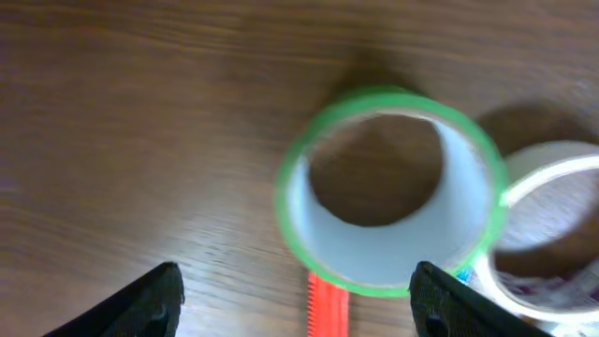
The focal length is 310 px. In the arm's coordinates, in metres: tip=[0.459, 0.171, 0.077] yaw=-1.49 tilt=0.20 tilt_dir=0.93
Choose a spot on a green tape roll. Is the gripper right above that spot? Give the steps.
Green tape roll: pixel (450, 230)
Going straight down, the gripper lands at: (320, 179)
Gap right in the image ~ 0.063 m
Gap up in the image ~ -0.007 m
Image right, in the arm's axes = (cos(yaw), sin(yaw)) = (cos(-1.49), sin(-1.49)) = (0.081, -0.997)
Image up, in the arm's axes = (-sin(yaw), cos(yaw)) = (0.997, 0.081)
Move = gap right * image right + gap up * image up = 0.063 * (0.081, -0.997) + (-0.007) * (0.997, 0.081) = (-0.002, -0.063) m
Target = tip + move = (0.459, 0.171) + (-0.002, -0.063) = (0.457, 0.108) m
Length of the move = sqrt((-0.002)**2 + (-0.063)**2) = 0.063 m
Lined up (within 0.02 m)? 0.063 >= 0.02, so no
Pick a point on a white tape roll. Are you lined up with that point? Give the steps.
White tape roll: pixel (554, 159)
Going straight down, the gripper lands at: (320, 179)
Gap right in the image ~ 0.107 m
Gap up in the image ~ 0.024 m
Image right, in the arm's axes = (cos(yaw), sin(yaw)) = (cos(-1.49), sin(-1.49)) = (0.081, -0.997)
Image up, in the arm's axes = (-sin(yaw), cos(yaw)) = (0.997, 0.081)
Move = gap right * image right + gap up * image up = 0.107 * (0.081, -0.997) + 0.024 * (0.997, 0.081) = (0.033, -0.105) m
Target = tip + move = (0.459, 0.171) + (0.033, -0.105) = (0.492, 0.066) m
Length of the move = sqrt(0.033**2 + (-0.105)**2) = 0.110 m
Lined up (within 0.02 m)? 0.110 >= 0.02, so no
